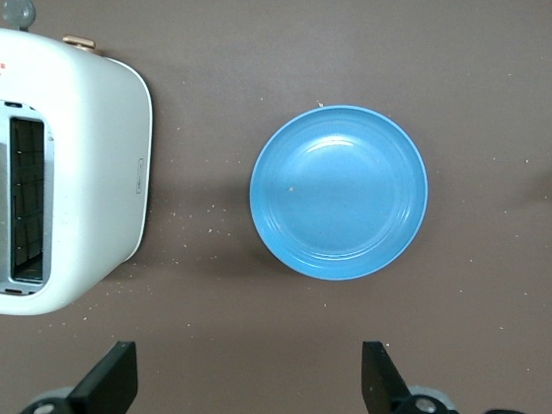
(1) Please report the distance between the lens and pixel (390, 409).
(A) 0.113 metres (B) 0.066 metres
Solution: A
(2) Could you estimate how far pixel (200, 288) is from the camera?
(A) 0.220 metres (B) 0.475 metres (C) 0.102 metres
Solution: B
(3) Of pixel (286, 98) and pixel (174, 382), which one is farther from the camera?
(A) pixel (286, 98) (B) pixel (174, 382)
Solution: B
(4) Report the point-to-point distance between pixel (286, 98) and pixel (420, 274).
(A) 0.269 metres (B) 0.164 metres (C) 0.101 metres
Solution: A
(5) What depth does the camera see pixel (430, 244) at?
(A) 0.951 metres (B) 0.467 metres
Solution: B
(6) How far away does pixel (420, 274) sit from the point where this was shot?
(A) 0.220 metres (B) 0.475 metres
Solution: B
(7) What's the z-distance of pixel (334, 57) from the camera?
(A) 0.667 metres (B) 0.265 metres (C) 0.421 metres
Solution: C
